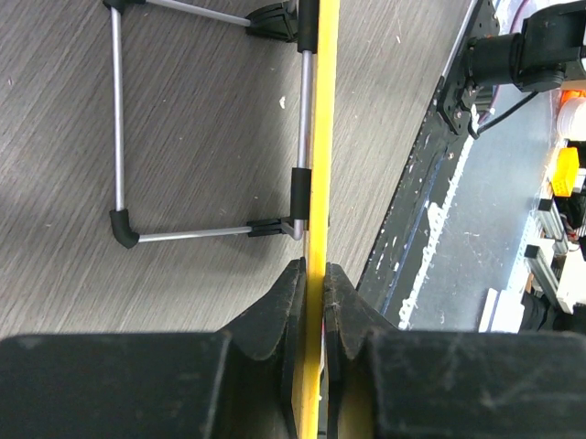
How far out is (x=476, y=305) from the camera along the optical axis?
2.215 ft

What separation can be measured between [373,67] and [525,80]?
0.684 feet

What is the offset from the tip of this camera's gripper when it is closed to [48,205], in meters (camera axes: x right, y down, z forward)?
(-0.145, -0.027, 0.082)

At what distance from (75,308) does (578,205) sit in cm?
412.8

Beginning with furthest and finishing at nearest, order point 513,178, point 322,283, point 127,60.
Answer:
1. point 513,178
2. point 127,60
3. point 322,283

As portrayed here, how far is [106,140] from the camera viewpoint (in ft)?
0.812

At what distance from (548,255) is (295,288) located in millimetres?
978

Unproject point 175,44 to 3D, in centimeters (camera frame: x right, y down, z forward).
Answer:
(-7.8, -11.6, 26.7)

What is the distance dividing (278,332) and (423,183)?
46.1 centimetres

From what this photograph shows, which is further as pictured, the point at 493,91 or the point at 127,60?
the point at 493,91

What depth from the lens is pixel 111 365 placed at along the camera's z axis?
34 millimetres

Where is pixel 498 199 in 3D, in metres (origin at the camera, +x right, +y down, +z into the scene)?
(0.367, -0.035, 0.682)

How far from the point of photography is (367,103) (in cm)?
40.8

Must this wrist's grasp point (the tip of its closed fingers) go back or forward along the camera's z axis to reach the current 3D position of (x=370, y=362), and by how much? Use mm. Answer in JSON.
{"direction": "back", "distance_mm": 116}

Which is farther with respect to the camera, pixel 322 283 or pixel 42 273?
pixel 42 273

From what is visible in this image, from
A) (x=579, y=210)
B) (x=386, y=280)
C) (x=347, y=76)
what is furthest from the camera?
(x=579, y=210)

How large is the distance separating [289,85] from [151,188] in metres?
0.146

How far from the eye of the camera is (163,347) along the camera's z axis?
0.113ft

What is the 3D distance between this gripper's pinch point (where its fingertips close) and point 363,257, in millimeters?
297

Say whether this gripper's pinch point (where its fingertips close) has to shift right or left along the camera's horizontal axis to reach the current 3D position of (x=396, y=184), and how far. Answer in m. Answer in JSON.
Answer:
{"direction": "right", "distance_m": 0.115}

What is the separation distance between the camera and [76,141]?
0.237 m

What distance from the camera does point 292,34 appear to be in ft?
1.020

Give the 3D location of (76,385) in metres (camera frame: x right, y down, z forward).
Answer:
(-0.018, 0.014, 0.033)

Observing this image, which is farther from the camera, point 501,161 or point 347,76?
point 501,161

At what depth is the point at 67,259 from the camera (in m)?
0.242

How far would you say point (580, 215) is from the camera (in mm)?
3332

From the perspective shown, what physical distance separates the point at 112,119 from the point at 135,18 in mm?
64
